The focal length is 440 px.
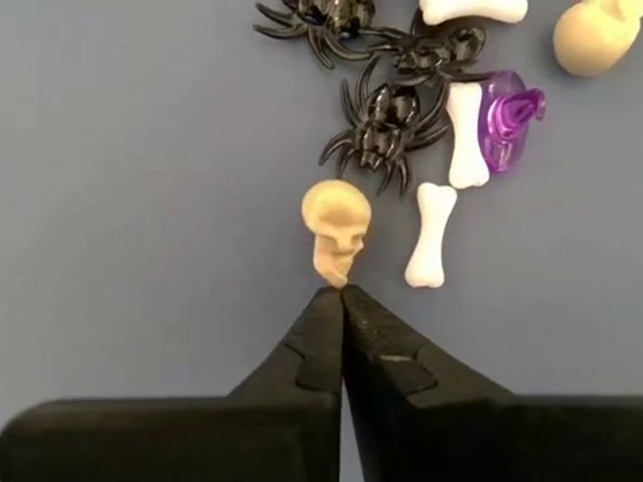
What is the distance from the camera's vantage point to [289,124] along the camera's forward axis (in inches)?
4.29

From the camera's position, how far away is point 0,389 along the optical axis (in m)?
0.111

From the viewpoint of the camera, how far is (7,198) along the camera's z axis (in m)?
0.110

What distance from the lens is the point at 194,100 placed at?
4.30 inches

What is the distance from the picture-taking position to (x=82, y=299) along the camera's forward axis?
0.110 m

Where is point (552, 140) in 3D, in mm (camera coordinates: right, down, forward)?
(55, -24, 109)

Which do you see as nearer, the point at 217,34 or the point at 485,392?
the point at 485,392

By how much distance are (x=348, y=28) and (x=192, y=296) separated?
7.7 centimetres

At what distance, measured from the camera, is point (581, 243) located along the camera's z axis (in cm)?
10.9

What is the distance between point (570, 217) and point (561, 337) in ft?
0.096

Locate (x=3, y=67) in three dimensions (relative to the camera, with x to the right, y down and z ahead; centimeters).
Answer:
(-8.4, -4.6, 11.0)

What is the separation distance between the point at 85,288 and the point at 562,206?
4.77 inches

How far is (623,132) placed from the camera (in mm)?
109

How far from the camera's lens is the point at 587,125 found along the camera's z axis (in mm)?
109

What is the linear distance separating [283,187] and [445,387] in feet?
0.210

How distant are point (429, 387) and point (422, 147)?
64 millimetres

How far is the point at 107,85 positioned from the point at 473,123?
92 mm

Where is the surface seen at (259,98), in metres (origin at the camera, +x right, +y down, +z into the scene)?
(-0.016, -0.036, 0.109)

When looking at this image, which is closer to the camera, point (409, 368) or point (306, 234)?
point (409, 368)

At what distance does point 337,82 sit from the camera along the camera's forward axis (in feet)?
0.356
